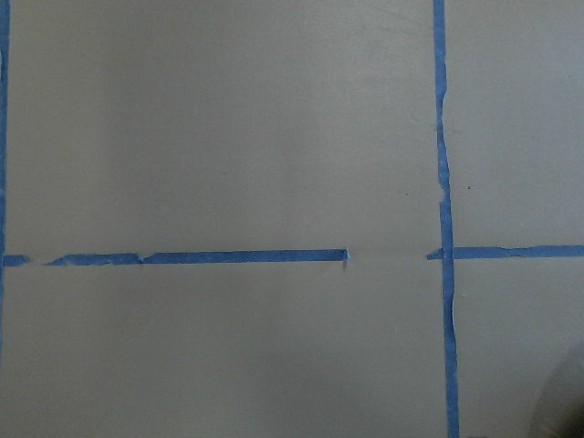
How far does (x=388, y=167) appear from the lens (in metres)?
0.374

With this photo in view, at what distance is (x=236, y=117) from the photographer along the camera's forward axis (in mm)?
379

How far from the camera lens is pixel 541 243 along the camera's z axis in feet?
1.204

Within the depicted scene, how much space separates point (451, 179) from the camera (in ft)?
1.221

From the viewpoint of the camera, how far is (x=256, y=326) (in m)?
0.366

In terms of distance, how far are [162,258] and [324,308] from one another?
0.148 metres

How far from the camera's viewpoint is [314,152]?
1.232ft

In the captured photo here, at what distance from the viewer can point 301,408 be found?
0.360 metres

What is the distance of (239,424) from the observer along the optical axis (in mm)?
360

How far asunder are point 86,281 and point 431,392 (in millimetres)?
314

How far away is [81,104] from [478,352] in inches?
16.28

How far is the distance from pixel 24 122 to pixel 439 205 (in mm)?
380

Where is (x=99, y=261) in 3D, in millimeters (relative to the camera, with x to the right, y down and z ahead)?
(-170, 39, 372)

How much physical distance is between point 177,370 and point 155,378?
0.020m

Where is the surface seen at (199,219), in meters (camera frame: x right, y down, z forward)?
(-0.083, 0.002, 0.373)

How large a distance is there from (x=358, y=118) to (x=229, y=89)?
11.9cm

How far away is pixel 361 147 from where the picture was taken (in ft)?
1.231

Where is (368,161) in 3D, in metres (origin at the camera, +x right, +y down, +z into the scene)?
(0.067, -0.050, 0.374)
